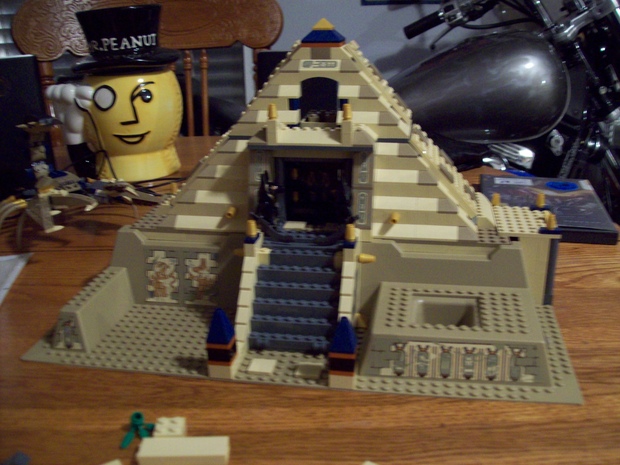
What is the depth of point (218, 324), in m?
0.413
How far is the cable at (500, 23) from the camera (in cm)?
185.0
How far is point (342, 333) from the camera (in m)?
0.400
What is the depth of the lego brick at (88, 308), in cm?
49.9
